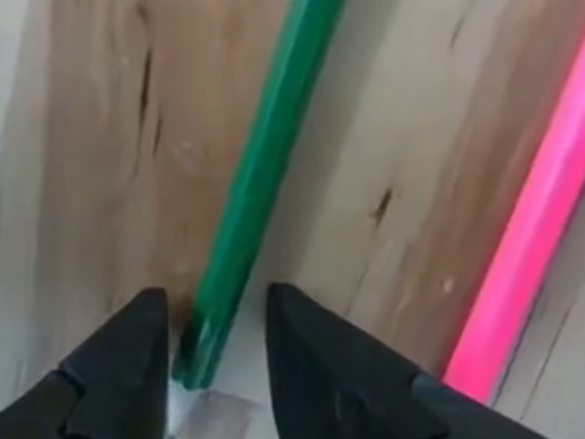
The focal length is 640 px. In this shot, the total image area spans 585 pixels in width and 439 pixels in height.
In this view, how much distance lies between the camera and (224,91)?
9.7cm

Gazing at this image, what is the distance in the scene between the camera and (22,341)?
0.107 m

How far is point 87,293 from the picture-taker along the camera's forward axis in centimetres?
10.5

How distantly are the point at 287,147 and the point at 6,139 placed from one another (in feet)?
0.147

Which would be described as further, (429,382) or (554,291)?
(554,291)

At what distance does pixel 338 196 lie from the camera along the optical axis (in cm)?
10.3

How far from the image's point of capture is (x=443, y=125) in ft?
0.330

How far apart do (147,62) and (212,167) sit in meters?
0.019

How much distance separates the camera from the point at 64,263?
4.06 inches

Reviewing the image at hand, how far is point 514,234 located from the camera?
0.338 feet

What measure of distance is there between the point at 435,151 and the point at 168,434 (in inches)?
2.61

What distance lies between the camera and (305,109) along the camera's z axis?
98 millimetres

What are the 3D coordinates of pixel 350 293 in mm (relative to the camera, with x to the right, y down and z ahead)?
(9, 12, 108)

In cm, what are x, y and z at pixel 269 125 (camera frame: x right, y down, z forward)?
(-0.4, -1.4, 9.6)

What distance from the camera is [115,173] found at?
9.9 centimetres

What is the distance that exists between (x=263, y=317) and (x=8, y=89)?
0.182 ft

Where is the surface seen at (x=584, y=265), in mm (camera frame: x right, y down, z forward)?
(44, 7, 108)

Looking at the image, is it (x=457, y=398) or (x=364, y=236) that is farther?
(x=364, y=236)

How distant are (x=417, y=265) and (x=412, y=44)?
3.4 centimetres

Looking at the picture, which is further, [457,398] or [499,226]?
[499,226]

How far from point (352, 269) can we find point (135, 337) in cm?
3.9
